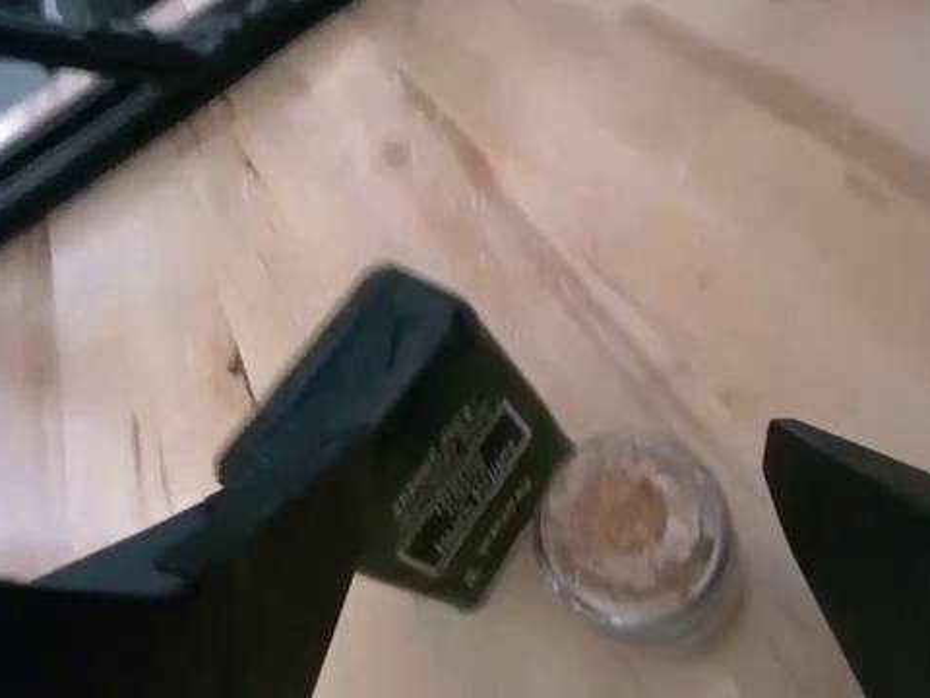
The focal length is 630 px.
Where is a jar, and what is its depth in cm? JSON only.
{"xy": [634, 543], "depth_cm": 11.5}
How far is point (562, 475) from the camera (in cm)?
12.6
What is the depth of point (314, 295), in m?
0.26
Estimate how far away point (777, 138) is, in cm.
22.3
